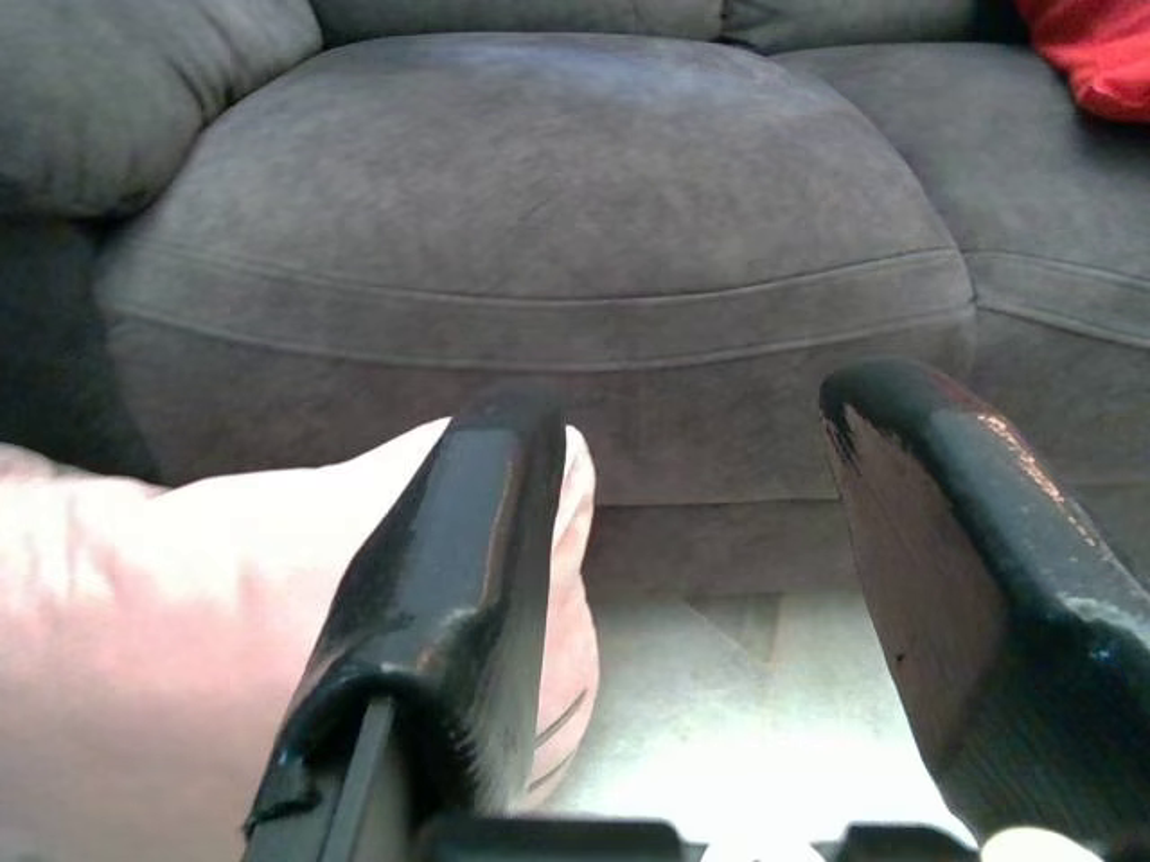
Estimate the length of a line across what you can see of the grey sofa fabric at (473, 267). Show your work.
Actual size ≈ 48.8 cm
Edges: (103, 262), (966, 275)
Size in pixels = √((966 − 103)² + (275 − 262)²) = 863 px
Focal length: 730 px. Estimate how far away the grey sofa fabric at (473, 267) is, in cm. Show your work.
Distance = focal length × actual size / size in pixels = 730 × 48.8 / 863 = 41.3 cm
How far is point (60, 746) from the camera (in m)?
0.353
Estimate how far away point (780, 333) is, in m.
0.432
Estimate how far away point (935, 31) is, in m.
0.827
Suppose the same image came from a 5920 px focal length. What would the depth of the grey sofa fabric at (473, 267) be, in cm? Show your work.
Distance = focal length × actual size / size in pixels = 5920 × 48.8 / 863 = 334.8 cm
